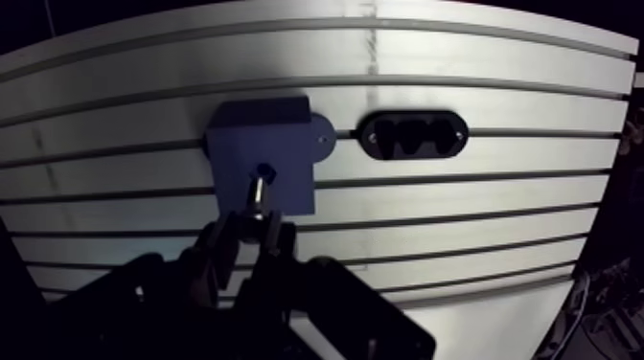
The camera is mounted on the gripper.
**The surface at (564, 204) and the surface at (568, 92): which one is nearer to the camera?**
the surface at (568, 92)

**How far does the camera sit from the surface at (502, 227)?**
about 39.2cm

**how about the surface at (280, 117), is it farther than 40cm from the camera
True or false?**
false

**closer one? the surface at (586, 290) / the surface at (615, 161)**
the surface at (615, 161)

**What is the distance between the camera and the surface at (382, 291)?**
about 43.2cm

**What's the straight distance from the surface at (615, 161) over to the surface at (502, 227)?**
about 20.4cm

